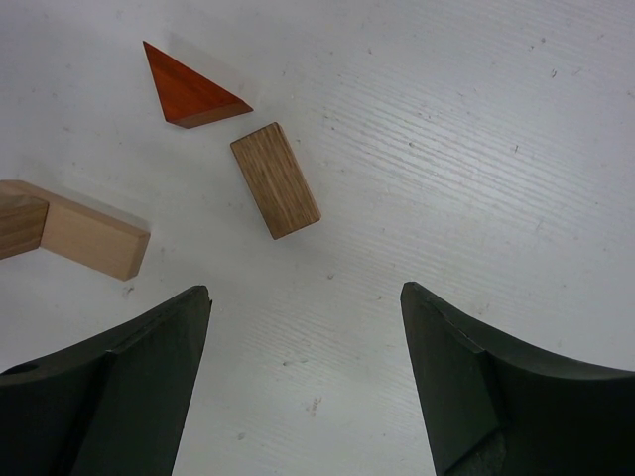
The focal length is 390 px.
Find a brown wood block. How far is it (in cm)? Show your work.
Location: (23, 213)
Edge pixels: (24, 195), (24, 252)
Span in pixels = 252 - 195 = 57 px
Physical span ≈ 3.2 cm
Depth = focal length × physical span / span in pixels = 390 × 3.2 / 57 = 21.9 cm
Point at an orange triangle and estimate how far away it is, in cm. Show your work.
Location: (192, 101)
Edge pixels: (170, 122), (199, 74)
Span in pixels = √((199 - 170)² + (122 - 74)²) = 56 px
Physical span ≈ 2.8 cm
Depth = focal length × physical span / span in pixels = 390 × 2.8 / 56 = 19.5 cm
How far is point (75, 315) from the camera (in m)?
0.25
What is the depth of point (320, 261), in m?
0.24
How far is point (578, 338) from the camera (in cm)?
23.4
